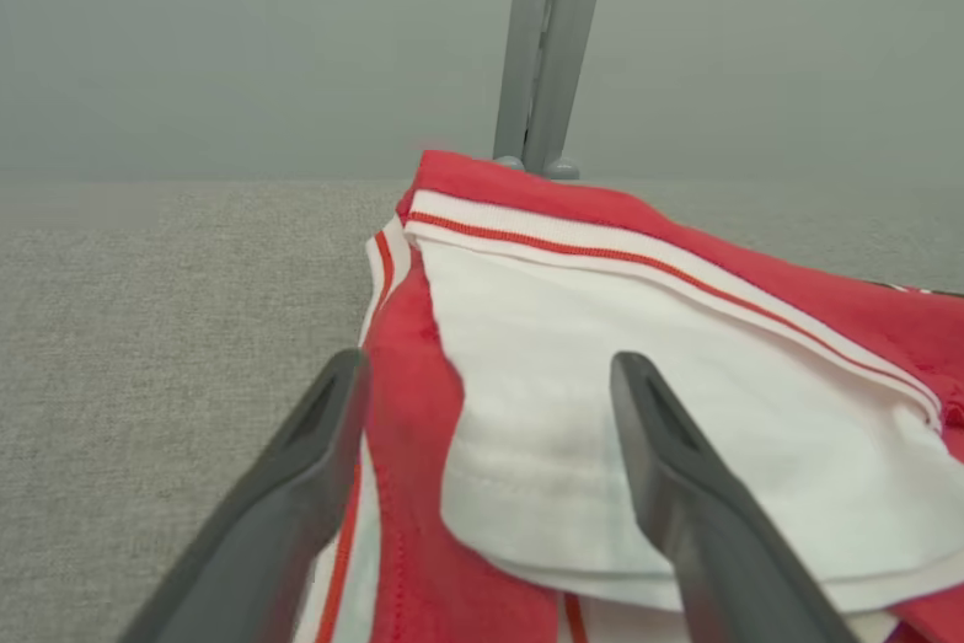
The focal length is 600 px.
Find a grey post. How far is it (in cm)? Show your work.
Position in the image: (547, 36)
Edge pixels: (507, 35), (585, 46)
Size in the image = √((585 − 507)² + (46 − 35)²) = 79 px
True size ≈ 7.4 cm
Depth = focal length × true size / size in the image = 600 × 7.4 / 79 = 56.2 cm
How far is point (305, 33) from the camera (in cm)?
48.7
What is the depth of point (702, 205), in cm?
30.1
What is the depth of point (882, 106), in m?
0.653
